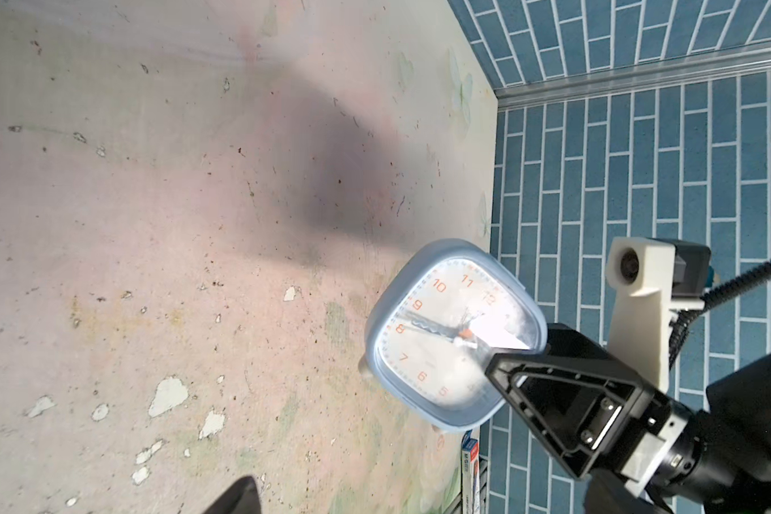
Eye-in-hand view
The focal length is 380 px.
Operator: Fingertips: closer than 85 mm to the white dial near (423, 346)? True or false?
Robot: false
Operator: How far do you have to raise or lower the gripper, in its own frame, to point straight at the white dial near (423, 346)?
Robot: 52 mm down
